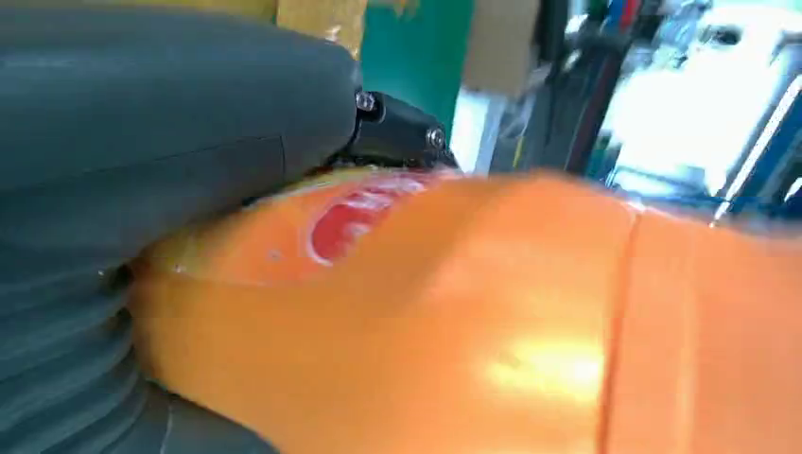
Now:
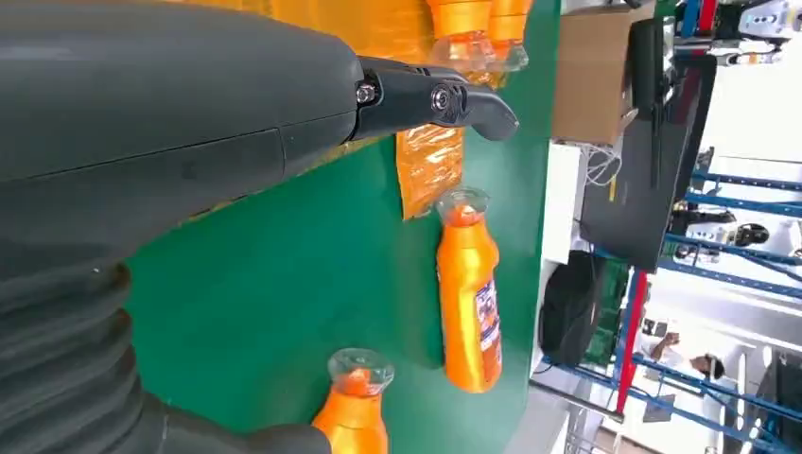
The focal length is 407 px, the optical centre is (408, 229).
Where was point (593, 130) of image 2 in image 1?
[502, 81]
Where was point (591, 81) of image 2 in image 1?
[504, 29]
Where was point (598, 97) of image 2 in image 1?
[508, 47]
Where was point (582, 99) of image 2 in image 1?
[494, 47]
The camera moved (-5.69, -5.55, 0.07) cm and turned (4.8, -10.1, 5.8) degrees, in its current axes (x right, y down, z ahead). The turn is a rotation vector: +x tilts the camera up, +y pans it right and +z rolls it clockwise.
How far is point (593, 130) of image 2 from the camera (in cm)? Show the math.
Match in image 1: (502, 81)
Lens distortion: small
Without the rotation = (502, 81) rotated by (-4.8, 10.1, -5.8) degrees = (563, 99)
Parallax in y = 99 - 130 = -31 px
Pixels from centre = 99 - 229 = -130 px
Depth = (focal length · move down - pixels from centre · move ahead) / parallax = (407 · (-5.55) - (-130) · 0.07) / (-31) = (-2258.85 - (-9.1)) / (-31) = -2249.75 / (-31) = 72.6 cm
